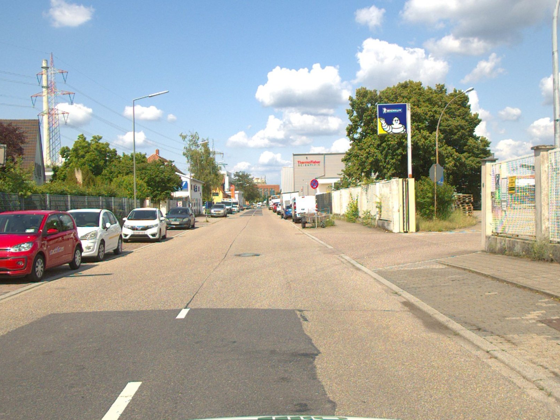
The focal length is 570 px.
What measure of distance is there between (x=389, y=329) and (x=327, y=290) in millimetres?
3402

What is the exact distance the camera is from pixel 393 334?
6794mm

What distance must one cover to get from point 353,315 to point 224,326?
188cm

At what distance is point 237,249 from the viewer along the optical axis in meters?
19.2

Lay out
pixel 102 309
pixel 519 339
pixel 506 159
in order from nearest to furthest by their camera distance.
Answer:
pixel 519 339
pixel 102 309
pixel 506 159

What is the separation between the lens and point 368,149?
52.3 m

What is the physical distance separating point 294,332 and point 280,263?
8.03 metres

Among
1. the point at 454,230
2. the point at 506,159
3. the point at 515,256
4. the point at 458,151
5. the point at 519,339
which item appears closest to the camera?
the point at 519,339

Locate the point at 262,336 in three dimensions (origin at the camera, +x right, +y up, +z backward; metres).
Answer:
(-0.21, -1.44, -6.80)

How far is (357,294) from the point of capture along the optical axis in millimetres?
9815

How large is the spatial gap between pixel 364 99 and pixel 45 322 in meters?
49.5

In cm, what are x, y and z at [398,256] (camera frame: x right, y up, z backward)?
(333, -124, -1594)

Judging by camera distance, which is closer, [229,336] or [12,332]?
[229,336]

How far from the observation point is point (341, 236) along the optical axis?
2496cm

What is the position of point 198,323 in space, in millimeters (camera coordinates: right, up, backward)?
(-1060, -1421, -7385)

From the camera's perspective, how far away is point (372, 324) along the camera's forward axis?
7.33 meters

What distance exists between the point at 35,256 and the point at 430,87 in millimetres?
56101

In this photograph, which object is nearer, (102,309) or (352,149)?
(102,309)

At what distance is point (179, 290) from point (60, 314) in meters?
2.45

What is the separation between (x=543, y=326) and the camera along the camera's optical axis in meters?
7.11

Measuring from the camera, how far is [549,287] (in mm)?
9138

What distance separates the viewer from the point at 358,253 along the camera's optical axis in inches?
669

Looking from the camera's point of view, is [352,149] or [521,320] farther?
[352,149]
